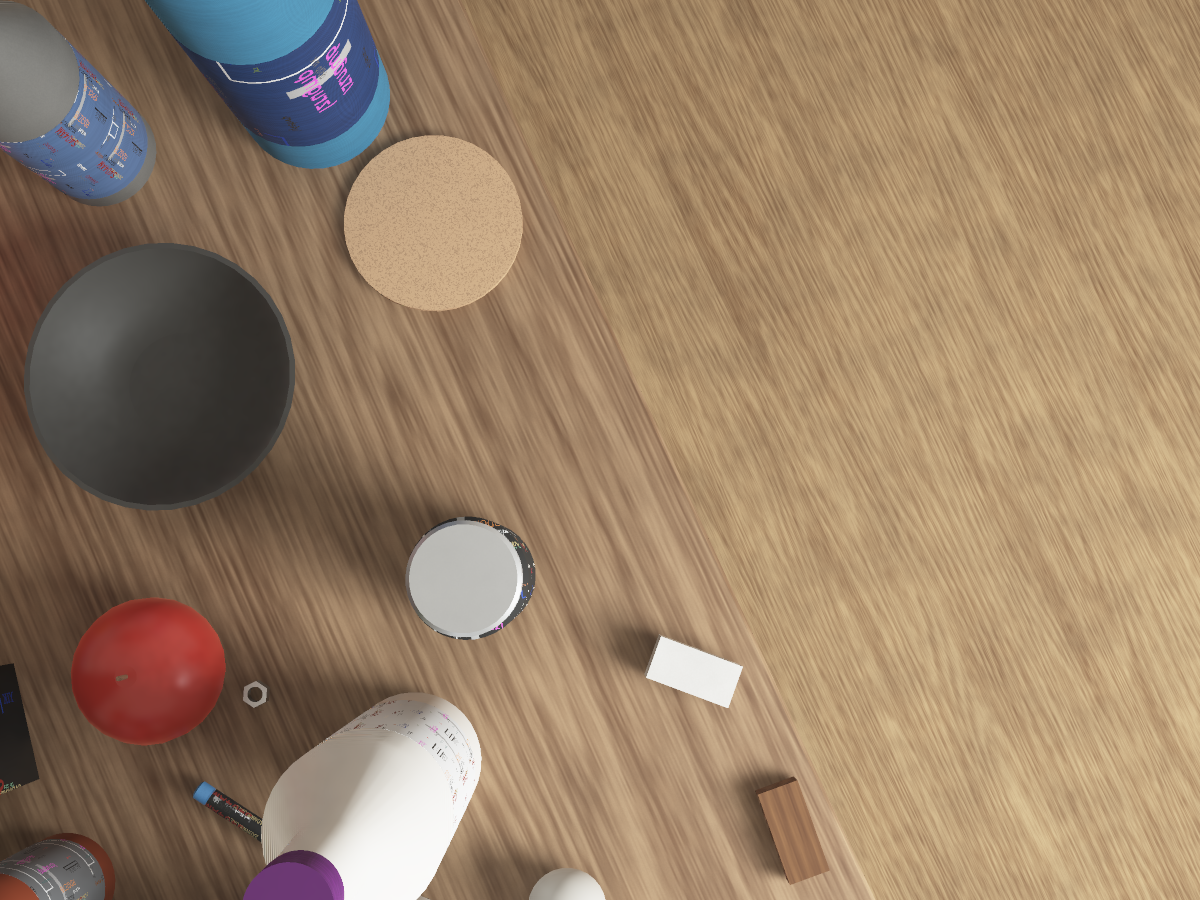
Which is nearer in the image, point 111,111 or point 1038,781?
point 111,111

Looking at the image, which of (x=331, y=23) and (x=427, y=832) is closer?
(x=427, y=832)

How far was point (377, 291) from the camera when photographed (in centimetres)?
72.7

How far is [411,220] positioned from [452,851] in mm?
359

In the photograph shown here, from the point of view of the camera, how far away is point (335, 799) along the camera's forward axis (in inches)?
19.02

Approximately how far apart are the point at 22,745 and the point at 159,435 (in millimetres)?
185

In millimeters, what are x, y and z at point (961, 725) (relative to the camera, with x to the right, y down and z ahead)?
(406, 309, 1411)

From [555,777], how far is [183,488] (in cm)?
26.2

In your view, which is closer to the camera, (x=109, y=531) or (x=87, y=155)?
(x=87, y=155)

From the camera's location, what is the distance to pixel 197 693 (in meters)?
0.65

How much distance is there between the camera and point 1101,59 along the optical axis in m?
1.48

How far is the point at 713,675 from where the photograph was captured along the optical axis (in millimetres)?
692

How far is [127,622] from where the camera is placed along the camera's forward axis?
64.9 centimetres

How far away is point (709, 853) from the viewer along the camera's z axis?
70.4 cm

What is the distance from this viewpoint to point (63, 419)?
69.4cm

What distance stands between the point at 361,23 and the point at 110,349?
0.773ft

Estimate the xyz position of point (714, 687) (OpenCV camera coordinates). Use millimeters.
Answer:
(63, 131, 692)
